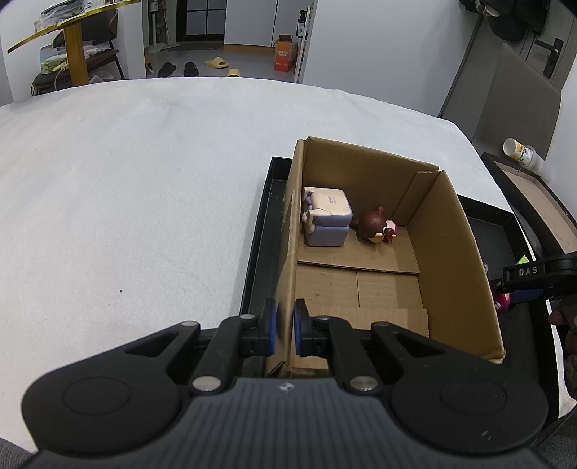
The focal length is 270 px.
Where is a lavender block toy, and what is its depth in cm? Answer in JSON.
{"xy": [327, 214], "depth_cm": 23.3}
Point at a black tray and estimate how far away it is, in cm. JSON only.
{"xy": [259, 285], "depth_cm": 23.7}
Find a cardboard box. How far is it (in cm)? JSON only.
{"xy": [285, 56], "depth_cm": 170.9}
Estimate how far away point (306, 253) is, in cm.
25.6
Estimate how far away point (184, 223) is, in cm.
27.5
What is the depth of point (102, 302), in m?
0.205
